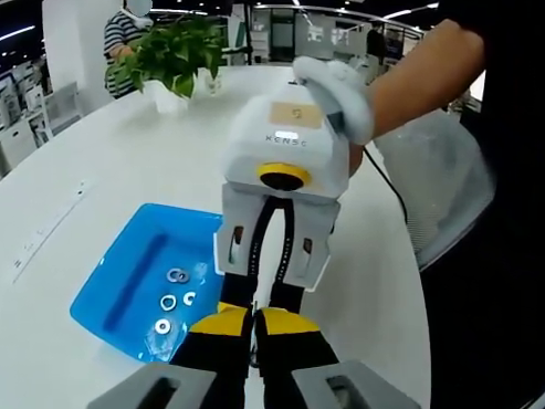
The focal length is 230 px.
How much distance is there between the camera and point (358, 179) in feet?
1.34

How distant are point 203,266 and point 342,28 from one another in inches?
248.77

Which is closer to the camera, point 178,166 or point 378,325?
point 378,325

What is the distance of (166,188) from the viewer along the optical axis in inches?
14.51

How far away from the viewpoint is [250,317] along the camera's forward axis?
10.8 cm

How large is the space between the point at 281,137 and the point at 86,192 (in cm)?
44.3

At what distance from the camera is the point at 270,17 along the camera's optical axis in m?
4.47

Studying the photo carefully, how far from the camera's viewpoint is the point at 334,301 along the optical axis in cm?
22.9

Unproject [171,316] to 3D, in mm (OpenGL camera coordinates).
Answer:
(-100, -115, -202)

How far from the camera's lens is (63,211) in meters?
0.31

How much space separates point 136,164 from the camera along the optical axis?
431mm

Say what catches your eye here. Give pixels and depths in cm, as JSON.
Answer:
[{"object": "washers", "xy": [167, 303], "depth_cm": 21.3}]

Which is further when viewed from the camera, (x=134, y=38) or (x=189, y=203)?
(x=134, y=38)

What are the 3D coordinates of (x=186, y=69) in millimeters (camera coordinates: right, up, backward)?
(-240, 392, -557)

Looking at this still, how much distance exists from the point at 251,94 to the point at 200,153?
0.51 metres

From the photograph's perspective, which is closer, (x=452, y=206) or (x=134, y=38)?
(x=452, y=206)

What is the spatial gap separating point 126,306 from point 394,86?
35.8 centimetres

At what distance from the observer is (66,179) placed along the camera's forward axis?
1.273 ft
